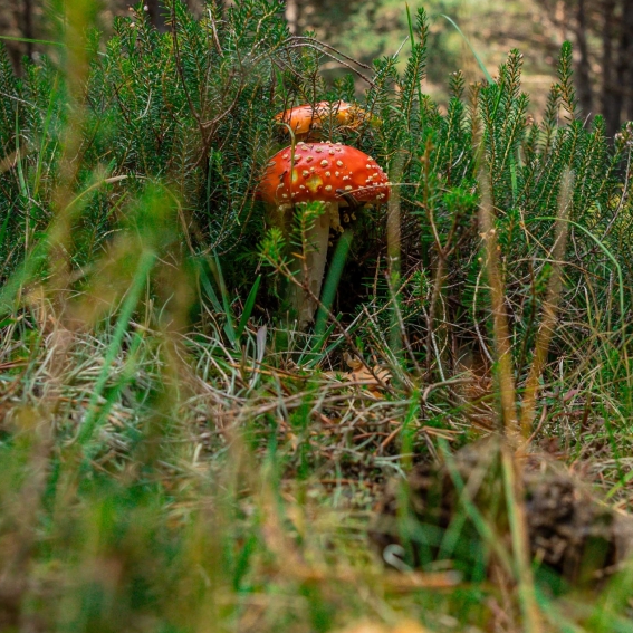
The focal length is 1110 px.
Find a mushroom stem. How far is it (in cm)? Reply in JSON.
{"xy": [314, 264], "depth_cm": 91.5}
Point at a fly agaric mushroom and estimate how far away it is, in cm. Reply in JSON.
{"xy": [327, 189], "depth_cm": 84.2}
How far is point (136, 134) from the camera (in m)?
0.872
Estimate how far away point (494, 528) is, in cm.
59.9
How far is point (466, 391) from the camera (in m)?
0.826
